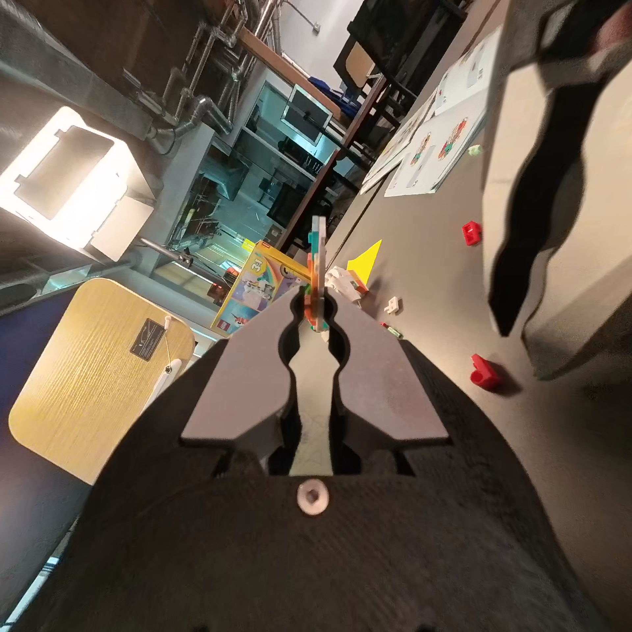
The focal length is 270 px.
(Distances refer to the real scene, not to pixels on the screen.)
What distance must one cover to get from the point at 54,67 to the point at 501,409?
3.495 meters

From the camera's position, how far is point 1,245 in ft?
8.978

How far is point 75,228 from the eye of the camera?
0.535 metres

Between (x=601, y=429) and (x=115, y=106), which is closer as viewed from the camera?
(x=601, y=429)

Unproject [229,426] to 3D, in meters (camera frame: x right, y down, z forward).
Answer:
(-0.022, 0.028, 0.067)

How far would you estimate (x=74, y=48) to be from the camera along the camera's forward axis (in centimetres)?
275.8

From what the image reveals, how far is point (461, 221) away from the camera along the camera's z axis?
22.0cm

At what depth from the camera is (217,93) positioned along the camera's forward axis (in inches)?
181.07

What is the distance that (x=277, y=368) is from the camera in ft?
0.274

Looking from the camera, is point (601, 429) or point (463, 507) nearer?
point (463, 507)

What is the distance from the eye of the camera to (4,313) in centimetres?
150.4

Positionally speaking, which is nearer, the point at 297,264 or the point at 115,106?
the point at 297,264

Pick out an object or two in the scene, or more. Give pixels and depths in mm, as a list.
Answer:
- wooden chair (85, 376): 480 mm
- grey table (452, 304): 181 mm
- lego box (253, 290): 472 mm

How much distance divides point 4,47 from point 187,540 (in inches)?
125.30

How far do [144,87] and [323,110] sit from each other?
2.914 metres

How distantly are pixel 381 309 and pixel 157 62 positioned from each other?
5183 millimetres

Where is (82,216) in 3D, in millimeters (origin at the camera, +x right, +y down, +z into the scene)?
(-479, -204, 543)

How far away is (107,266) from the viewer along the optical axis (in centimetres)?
414.5
